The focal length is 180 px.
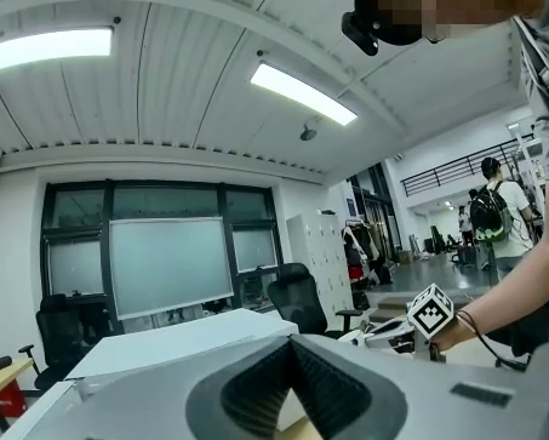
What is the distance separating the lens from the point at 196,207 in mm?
2912

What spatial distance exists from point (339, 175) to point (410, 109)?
6.017 feet

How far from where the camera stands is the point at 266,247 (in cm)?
327.9

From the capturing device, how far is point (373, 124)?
2.47 m

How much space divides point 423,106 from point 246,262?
12.142ft

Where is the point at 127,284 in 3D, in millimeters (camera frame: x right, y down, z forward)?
(-1962, 783, 1989)

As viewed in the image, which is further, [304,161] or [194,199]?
[304,161]

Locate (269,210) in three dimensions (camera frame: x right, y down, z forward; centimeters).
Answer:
(-9.5, -18.9, 353.5)

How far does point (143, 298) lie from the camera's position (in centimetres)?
204.6

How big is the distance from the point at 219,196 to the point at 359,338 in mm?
3053

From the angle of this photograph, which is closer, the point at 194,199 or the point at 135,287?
the point at 135,287

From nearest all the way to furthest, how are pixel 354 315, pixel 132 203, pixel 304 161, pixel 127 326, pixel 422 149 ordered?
pixel 354 315, pixel 127 326, pixel 132 203, pixel 304 161, pixel 422 149

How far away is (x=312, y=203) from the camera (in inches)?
146.63

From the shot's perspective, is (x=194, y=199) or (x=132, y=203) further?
(x=194, y=199)

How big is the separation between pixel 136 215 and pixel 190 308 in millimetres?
1574

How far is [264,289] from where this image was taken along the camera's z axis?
3008 mm

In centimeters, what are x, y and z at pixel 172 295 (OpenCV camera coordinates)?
(-145.2, 101.5, 226.9)

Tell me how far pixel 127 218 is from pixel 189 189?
104.8 centimetres

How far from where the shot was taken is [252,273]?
295.4 centimetres

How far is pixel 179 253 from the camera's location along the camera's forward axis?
8.221 feet

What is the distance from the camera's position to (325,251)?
116.79 inches

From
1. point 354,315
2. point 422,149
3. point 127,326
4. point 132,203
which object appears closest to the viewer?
point 354,315

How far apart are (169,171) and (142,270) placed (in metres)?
1.42
